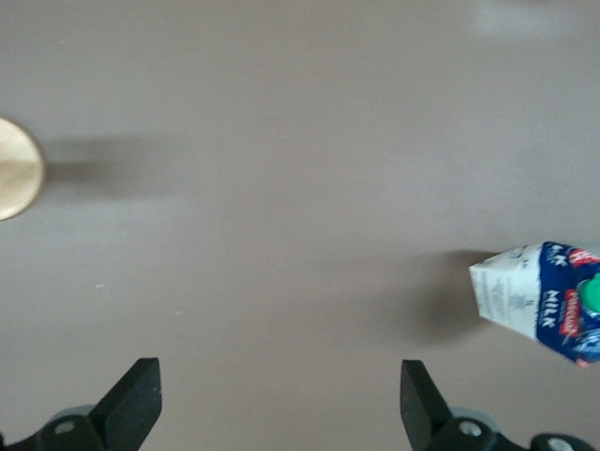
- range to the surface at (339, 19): 533 millimeters.
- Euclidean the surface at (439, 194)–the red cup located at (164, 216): Not in this picture.
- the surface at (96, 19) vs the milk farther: The surface at (96, 19).
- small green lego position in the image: Not visible.
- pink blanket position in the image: No pink blanket in view.
